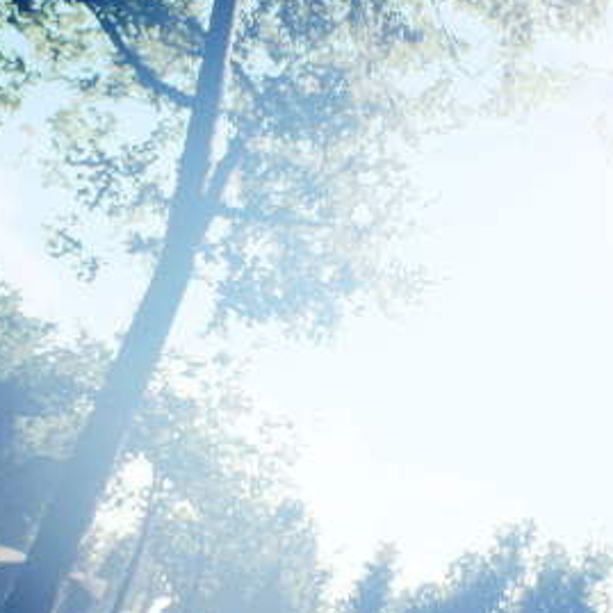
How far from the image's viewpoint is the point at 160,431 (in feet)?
180

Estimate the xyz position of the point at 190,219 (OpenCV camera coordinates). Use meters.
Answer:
(-1.61, -1.25, 11.48)

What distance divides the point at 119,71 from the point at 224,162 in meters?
10.4

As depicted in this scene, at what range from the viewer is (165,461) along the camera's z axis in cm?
5011

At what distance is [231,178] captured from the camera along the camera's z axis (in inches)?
517

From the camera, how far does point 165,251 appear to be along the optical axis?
451 inches

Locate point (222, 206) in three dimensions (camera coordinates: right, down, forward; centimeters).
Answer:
(-127, -162, 1276)

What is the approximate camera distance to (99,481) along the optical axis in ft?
33.0

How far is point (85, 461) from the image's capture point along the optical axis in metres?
10.1

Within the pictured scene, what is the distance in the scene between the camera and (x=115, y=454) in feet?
33.7

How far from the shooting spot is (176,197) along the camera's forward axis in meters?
11.6

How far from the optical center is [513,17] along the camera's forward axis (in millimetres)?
12483

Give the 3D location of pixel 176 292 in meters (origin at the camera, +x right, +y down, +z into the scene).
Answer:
(-1.78, -0.15, 11.22)
